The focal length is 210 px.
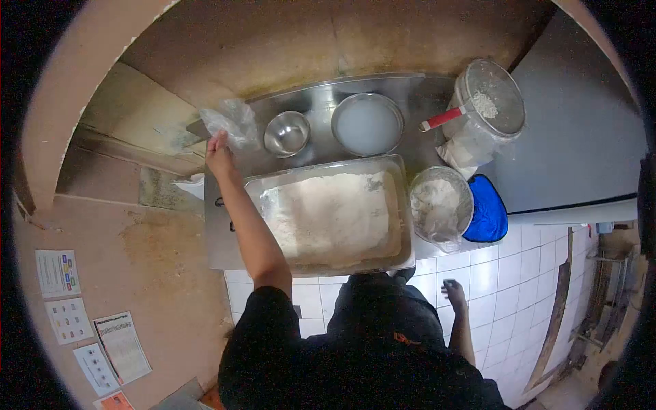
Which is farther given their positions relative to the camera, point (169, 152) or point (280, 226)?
point (169, 152)

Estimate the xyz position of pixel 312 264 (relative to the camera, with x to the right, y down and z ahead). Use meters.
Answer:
(-0.075, 0.193, 0.691)

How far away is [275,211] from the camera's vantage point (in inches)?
28.21

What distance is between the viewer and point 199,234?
4.501 feet

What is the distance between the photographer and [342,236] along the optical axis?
67.1 centimetres

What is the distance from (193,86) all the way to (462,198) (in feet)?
3.09

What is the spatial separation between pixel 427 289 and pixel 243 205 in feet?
5.03

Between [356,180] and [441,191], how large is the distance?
291 millimetres

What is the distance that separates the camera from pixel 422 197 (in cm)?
65.4

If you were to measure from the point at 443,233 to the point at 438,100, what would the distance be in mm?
561

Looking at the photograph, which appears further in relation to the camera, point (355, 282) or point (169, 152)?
point (169, 152)

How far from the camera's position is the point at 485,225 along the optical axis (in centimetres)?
59.2

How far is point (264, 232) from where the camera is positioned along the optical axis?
1.465ft

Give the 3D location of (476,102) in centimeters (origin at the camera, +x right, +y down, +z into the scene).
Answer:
(42.3, -31.2, 46.5)

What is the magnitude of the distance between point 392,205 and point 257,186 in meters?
0.48

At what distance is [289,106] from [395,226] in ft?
1.99

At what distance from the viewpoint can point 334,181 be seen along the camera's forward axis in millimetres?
686

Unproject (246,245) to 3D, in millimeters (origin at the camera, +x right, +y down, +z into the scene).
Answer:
(-193, 84, 424)

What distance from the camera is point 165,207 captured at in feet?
3.42

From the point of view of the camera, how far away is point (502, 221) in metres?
0.59
